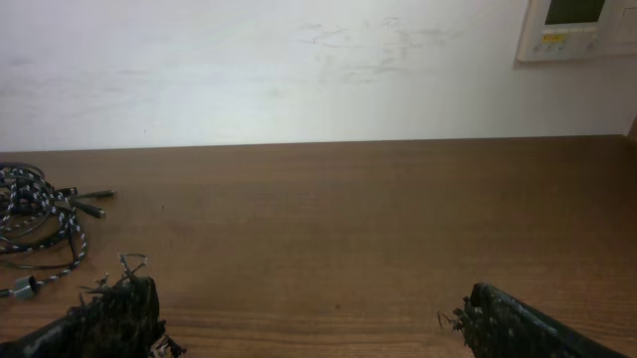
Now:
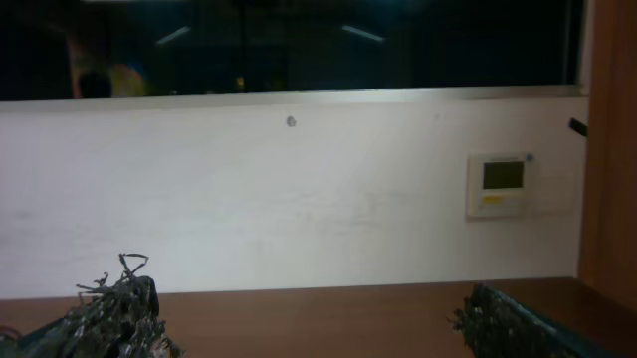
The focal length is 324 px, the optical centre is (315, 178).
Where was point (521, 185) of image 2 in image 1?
[596, 19]
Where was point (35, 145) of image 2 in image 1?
out of view
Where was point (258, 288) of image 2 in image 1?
[276, 142]
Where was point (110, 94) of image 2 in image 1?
out of view
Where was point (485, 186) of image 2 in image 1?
[548, 20]
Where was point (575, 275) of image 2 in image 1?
[627, 133]
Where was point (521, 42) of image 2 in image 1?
out of view
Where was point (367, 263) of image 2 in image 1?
[393, 115]
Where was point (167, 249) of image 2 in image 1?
[177, 100]
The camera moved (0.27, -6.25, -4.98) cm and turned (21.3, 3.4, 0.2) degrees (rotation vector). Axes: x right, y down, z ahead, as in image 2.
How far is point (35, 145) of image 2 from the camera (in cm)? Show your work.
In image 1: out of view, so can't triangulate
Depth by eye: about 60.6 cm
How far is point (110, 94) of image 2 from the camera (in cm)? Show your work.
In image 1: out of view, so can't triangulate
Depth by eye: about 64.3 cm
